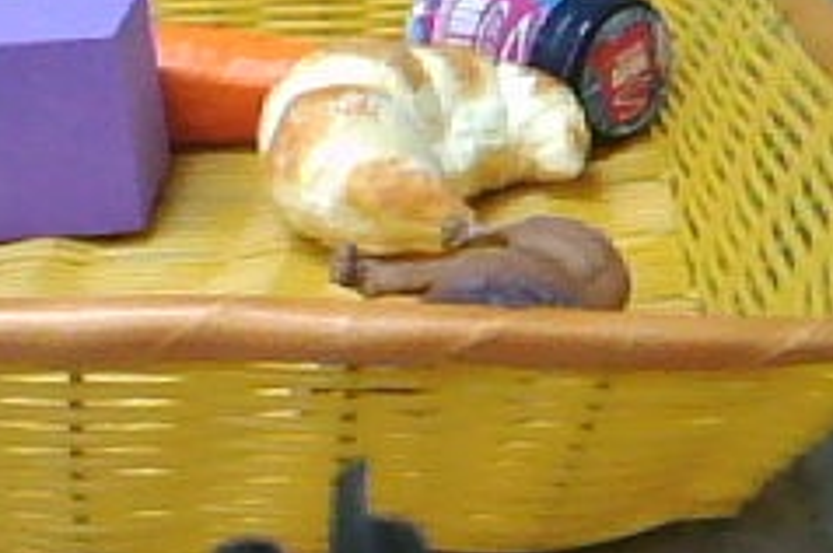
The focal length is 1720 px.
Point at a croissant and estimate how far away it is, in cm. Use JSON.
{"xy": [383, 131], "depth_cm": 45.9}
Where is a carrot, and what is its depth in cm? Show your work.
Location: (218, 68)
Endpoints: (234, 29), (234, 141)
Size in the image = 141 − 29 = 112 px
Real size ≈ 3.6 cm
Depth = focal length × real size / size in the image = 1720 × 3.6 / 112 = 55.3 cm
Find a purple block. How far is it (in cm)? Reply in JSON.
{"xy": [40, 78], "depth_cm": 47.7}
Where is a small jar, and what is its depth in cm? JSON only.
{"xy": [600, 40], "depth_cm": 51.6}
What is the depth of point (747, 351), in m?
0.266
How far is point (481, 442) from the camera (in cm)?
28.7
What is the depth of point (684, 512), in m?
0.311
